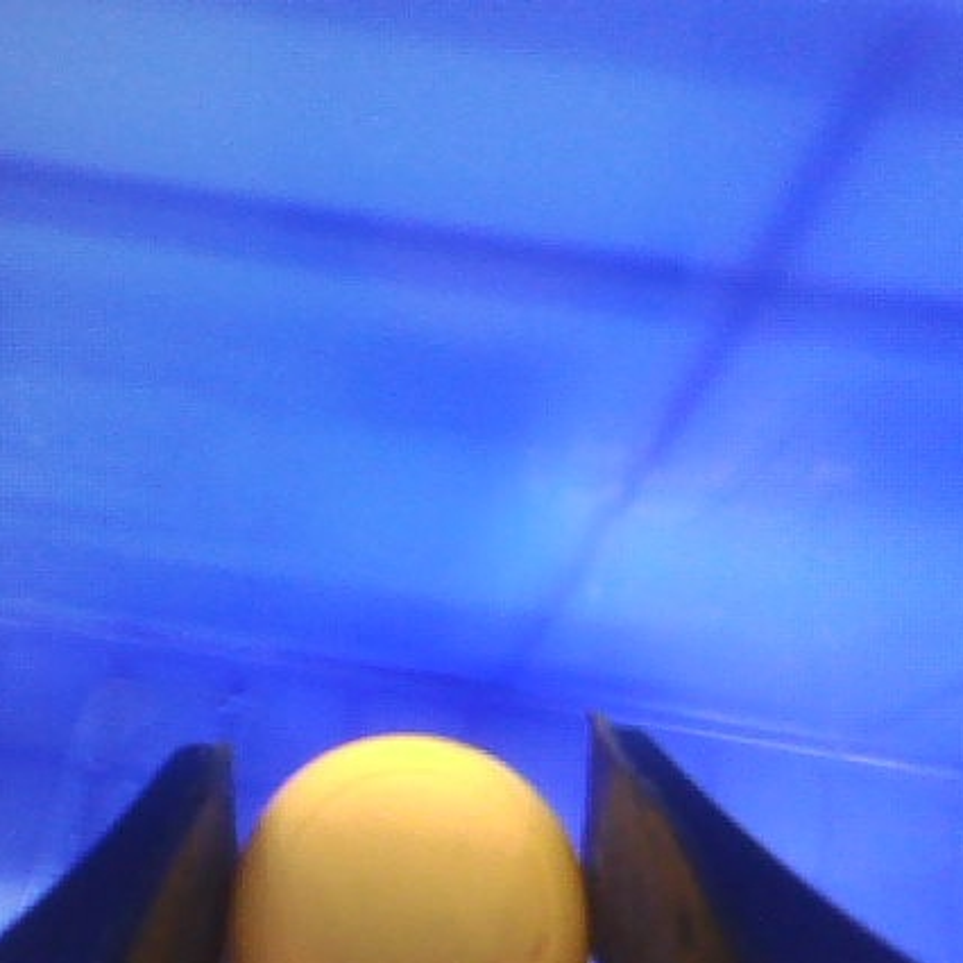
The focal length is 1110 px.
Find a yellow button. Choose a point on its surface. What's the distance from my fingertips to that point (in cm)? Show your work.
Where the fingertips would meet: at (411, 821), depth: about 11.7 cm
Yellow button: at (413, 909), depth: about 10.3 cm
Ahead = object depth - fingertip depth = 10.3 - 11.7 = -1.4 cm
Right of the fingertips: about 0.0 cm
Down from the fingertips: about 0.4 cm
Total distance = sqrt(ahead^2 + right^2 + down^2) = sqrt((-1.4)^2 + 0.0^2 + 0.4^2) = 1.5 cm
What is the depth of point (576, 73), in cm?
6.4
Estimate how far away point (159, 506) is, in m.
0.13
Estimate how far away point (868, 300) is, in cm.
7.8
